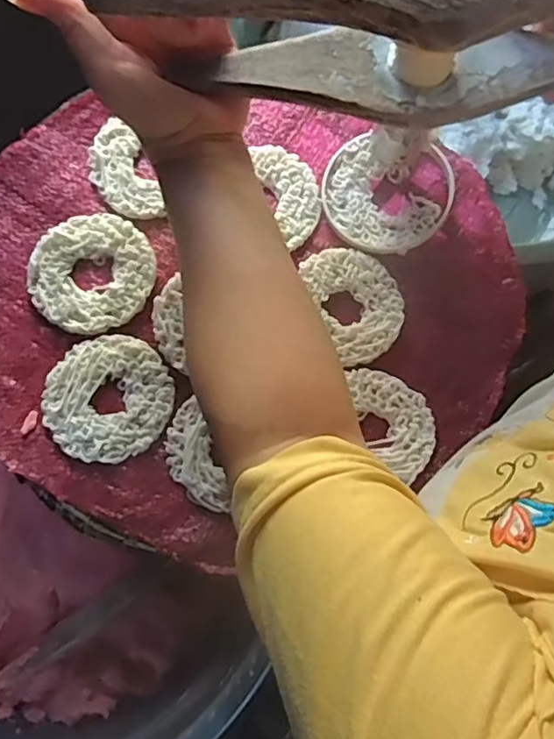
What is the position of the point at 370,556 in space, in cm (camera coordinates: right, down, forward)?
(3.3, 6.7, 21.3)

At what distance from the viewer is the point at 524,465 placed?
267 millimetres

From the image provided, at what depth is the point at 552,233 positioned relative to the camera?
0.571 metres

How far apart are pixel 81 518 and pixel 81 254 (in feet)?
0.561

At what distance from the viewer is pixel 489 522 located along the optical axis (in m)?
0.256

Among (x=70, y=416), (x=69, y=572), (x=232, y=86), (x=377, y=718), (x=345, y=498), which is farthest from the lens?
(x=69, y=572)

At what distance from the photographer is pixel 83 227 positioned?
0.396 m

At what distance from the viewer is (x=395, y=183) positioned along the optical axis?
416 millimetres

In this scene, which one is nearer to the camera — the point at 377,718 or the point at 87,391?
the point at 377,718

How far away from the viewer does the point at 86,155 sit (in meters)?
0.414

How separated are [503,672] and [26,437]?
0.298 metres

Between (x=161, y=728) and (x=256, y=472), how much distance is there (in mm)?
210

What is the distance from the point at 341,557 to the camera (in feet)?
0.712

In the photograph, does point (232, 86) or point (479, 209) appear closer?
point (232, 86)

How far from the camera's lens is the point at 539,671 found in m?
0.174

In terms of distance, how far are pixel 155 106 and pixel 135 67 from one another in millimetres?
20

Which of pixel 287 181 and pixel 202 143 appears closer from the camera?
pixel 202 143

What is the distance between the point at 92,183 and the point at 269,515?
27.5cm

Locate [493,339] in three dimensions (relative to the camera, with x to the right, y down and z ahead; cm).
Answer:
(14.1, -1.9, 38.6)

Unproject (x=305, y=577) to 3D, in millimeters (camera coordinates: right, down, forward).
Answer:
(11, 78, 222)

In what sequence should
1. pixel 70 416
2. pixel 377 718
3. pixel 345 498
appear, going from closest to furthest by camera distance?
pixel 377 718, pixel 345 498, pixel 70 416

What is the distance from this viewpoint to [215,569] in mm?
351

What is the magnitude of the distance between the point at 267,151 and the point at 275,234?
0.355 feet
